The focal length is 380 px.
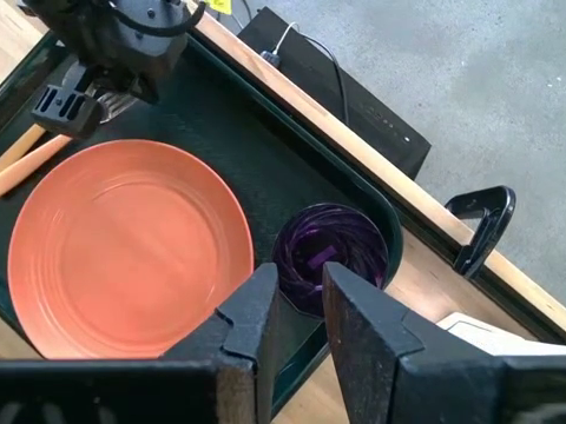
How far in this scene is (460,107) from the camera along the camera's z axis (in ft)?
4.254

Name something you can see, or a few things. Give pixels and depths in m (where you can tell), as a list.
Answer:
- cup (329,254)
- black clamp (484,224): 0.388 m

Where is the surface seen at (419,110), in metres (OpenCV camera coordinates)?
(0.456, -0.343, 1.297)

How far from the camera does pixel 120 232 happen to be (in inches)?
15.88

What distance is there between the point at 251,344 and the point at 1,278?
18.05 inches

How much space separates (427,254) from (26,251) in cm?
41.6

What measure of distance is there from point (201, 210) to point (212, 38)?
0.624ft

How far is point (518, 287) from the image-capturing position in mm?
391

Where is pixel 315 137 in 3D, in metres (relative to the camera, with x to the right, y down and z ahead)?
(0.034, -0.079, 0.404)

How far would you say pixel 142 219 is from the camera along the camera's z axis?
0.404m

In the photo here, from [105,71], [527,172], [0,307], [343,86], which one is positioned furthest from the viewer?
[527,172]

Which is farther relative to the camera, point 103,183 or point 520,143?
point 520,143

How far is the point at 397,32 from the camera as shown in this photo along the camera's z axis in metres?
1.324

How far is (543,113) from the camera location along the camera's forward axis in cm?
129.4

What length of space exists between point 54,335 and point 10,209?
0.498 feet

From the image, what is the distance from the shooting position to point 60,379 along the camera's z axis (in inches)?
1.30

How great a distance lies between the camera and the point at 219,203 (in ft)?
1.268

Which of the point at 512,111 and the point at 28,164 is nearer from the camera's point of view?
the point at 28,164
